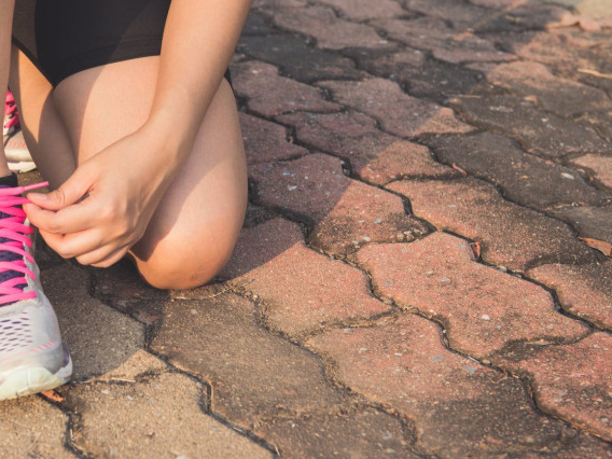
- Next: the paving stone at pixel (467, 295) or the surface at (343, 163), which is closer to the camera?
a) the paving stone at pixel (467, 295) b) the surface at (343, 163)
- a) the paving stone at pixel (467, 295)
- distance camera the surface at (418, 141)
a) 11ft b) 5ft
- b) 5ft
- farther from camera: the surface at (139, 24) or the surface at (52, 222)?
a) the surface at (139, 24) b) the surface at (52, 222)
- a) the surface at (139, 24)
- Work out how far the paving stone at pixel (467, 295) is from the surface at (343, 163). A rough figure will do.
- 1ft.
